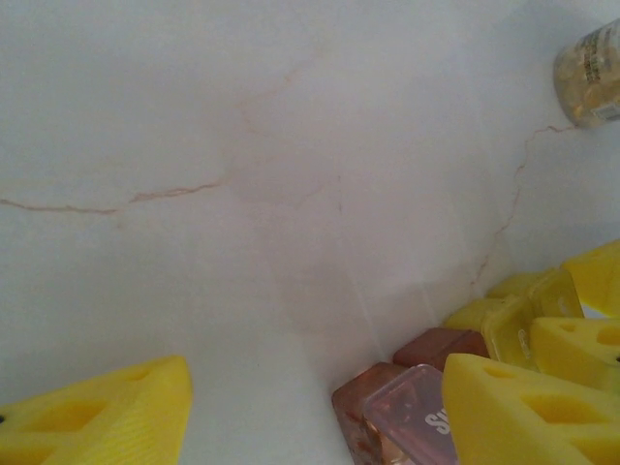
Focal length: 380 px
What's the distance to the point at (193, 290) from the camera position? No need to be exact.

11 cm

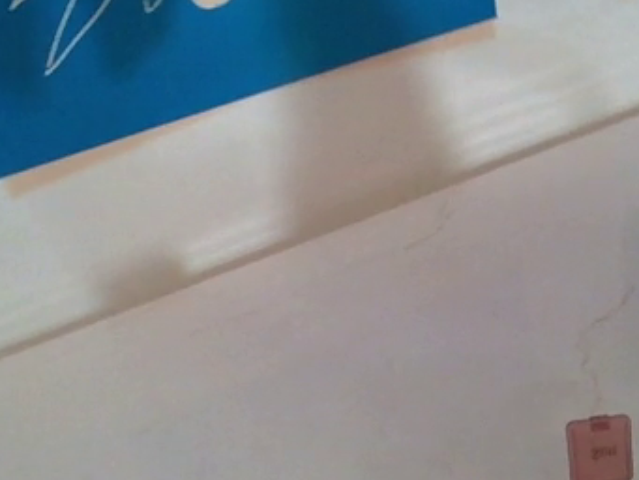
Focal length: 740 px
What's the distance to the point at (208, 21) from the camera position? No need to be exact.

55 cm

